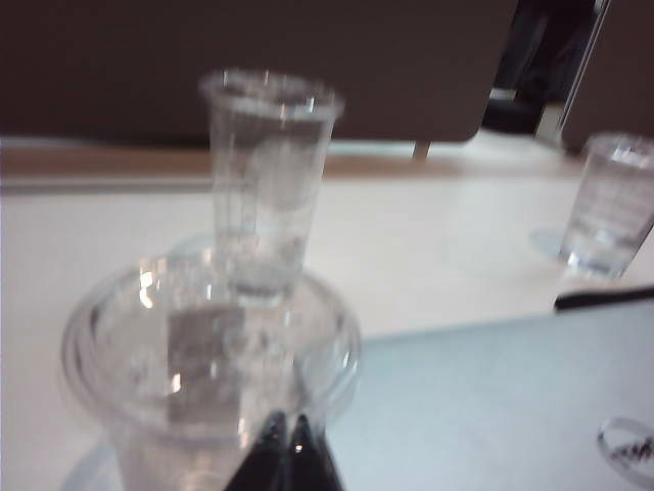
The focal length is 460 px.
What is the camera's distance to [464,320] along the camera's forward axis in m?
0.381

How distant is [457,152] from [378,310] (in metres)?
0.588

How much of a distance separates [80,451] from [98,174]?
38.5 cm

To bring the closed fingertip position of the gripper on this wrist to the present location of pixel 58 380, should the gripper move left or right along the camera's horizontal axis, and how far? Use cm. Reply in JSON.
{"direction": "left", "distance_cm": 15.1}

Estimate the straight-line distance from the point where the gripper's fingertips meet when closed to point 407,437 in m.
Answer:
0.163

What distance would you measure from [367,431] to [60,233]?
32.7 centimetres

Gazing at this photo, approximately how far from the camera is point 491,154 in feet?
2.955

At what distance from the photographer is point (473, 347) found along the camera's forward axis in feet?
1.021

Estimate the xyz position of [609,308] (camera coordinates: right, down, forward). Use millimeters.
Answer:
(223, 50, 379)

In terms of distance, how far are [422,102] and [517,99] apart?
49.4 centimetres

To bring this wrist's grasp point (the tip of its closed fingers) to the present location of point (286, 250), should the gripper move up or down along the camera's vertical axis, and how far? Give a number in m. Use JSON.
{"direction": "up", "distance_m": 0.035}

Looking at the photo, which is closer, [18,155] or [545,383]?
[545,383]

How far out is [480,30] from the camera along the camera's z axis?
0.691 metres

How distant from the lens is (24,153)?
558 mm

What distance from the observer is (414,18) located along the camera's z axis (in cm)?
64.6

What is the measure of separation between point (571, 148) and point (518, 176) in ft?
0.745

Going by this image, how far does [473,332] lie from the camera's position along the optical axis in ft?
1.066

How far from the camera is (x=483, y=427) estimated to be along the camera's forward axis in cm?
25.2

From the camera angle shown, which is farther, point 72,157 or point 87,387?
point 72,157

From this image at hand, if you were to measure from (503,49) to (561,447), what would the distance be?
0.645m

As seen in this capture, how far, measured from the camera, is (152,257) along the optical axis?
39.9 centimetres

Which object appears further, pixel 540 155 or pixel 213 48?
pixel 540 155

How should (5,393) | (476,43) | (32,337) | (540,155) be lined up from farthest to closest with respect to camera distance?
(540,155)
(476,43)
(32,337)
(5,393)

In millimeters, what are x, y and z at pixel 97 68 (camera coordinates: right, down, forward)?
(-277, -208, 543)

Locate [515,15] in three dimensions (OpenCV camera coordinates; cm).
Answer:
(26.9, -34.5, 69.8)

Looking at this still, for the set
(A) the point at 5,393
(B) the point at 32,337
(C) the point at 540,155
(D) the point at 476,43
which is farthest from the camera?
(C) the point at 540,155

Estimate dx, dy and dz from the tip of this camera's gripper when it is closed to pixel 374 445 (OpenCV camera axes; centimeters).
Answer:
(2.9, 6.2, 13.8)
